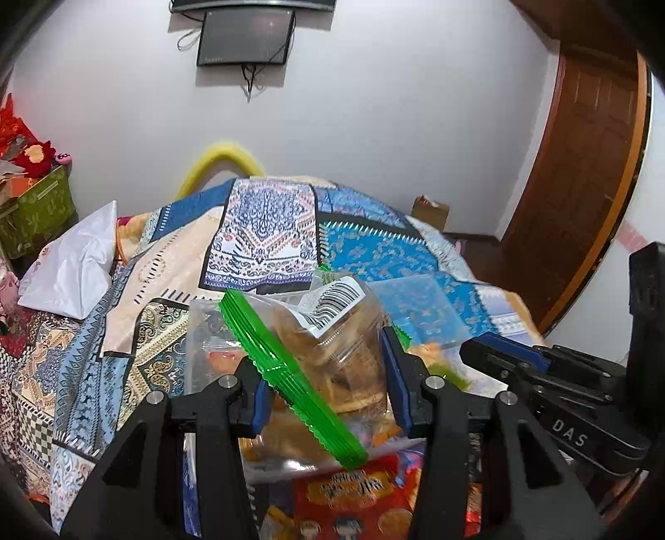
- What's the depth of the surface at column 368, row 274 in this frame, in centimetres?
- The surface at column 368, row 274 lies at roughly 38.5 cm from the camera.
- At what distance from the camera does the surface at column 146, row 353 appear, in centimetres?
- Relative to the camera, the surface at column 146, row 353 sits at a depth of 23.0 cm.
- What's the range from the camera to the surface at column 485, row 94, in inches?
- The camera is separated from the surface at column 485, row 94 by 43.5 in.
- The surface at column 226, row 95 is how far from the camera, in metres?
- The surface at column 226, row 95 appears at a camera distance of 0.888 m.
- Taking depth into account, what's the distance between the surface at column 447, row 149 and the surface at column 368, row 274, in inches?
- Taking depth into account, the surface at column 447, row 149 and the surface at column 368, row 274 are 53.5 in apart.
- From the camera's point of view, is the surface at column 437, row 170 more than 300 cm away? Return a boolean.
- False
